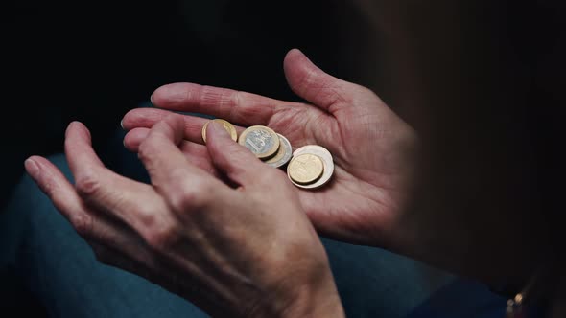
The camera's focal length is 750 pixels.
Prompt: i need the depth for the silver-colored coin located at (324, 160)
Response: 40.8 cm.

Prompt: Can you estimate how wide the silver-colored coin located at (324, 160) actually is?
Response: 2.5 cm.

